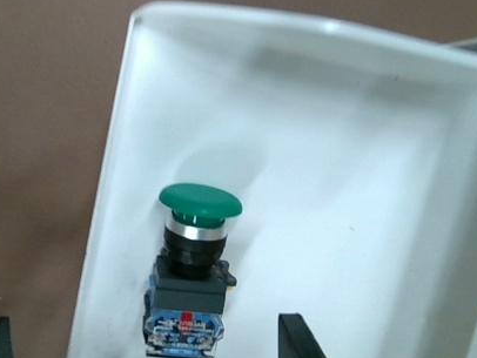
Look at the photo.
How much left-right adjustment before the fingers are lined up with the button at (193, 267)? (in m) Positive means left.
-0.020
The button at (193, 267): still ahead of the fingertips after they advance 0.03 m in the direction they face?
yes
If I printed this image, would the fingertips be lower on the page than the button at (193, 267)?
yes
